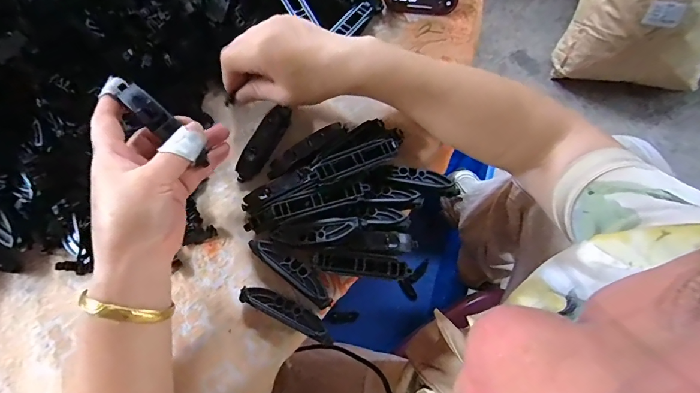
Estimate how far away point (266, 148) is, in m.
0.34
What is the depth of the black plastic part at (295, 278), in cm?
31.2
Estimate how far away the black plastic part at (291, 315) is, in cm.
30.2
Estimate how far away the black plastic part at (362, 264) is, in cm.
30.7
